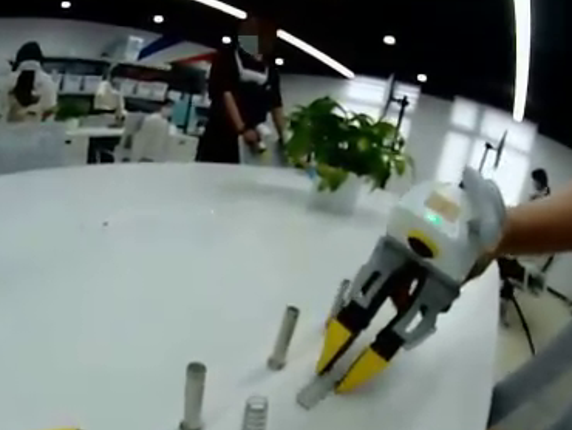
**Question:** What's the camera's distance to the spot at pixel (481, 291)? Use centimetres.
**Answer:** About 60.0 cm

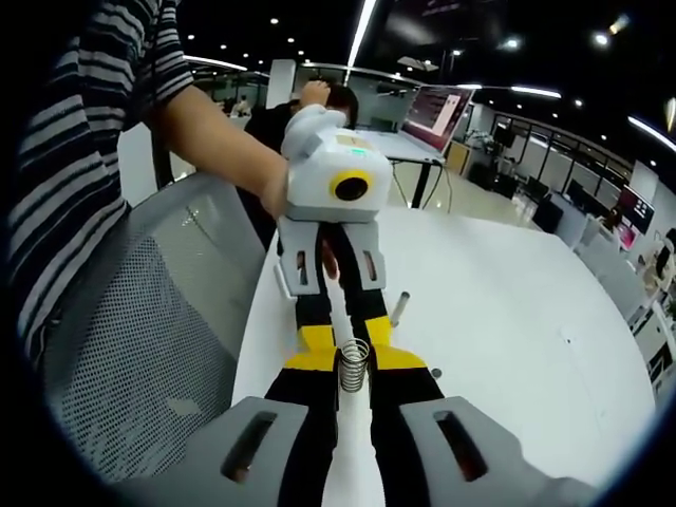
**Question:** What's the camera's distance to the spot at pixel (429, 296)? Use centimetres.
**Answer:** About 34.6 cm

